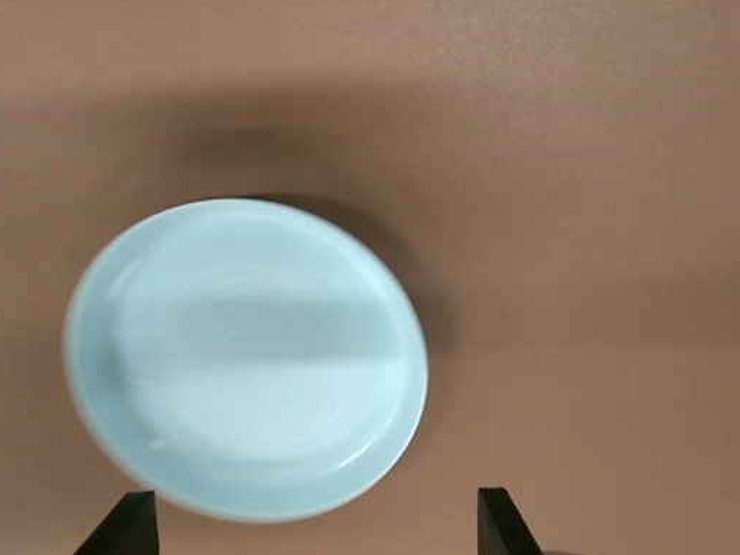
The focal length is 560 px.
Q: Need the farther of the point at x=150, y=528 and the point at x=732, y=300 from the camera.
A: the point at x=732, y=300
Q: Can you see whether the point at x=685, y=12 or the point at x=38, y=365 is farther from the camera?
A: the point at x=38, y=365
Q: how much deeper in the frame is the point at x=88, y=492 than the point at x=292, y=244
(in inches)
A: 2.3 in
Q: What's the camera depth reading for the point at x=670, y=304, in inches?
A: 11.1 in
Q: What distance separates the point at x=732, y=300 from the point at x=38, y=365, in inches?
A: 14.5 in
